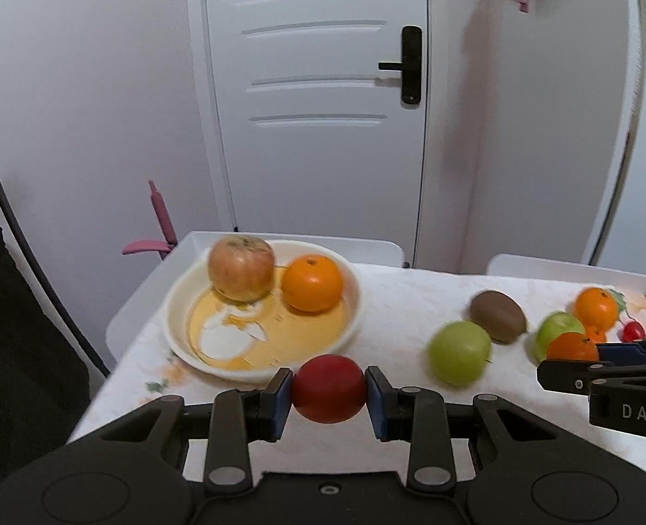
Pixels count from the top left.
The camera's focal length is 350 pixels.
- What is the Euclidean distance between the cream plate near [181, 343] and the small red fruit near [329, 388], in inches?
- About 8.6 inches.
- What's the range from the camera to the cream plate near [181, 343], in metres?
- About 0.300 metres.
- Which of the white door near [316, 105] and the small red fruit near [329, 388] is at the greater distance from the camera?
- The white door.
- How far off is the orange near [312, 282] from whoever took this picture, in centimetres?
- About 32.5 centimetres.
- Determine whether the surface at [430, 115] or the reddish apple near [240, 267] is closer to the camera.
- The reddish apple near [240, 267].
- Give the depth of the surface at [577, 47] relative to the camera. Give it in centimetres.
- About 36.4 centimetres.
